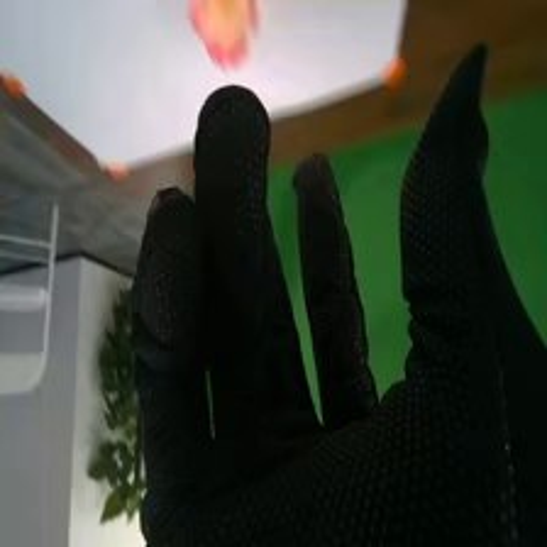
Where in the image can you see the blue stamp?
I don't see the blue stamp anywhere in the frame.

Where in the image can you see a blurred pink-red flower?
(x=225, y=25)

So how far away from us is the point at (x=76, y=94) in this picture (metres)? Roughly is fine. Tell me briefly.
The depth is 0.2 m.

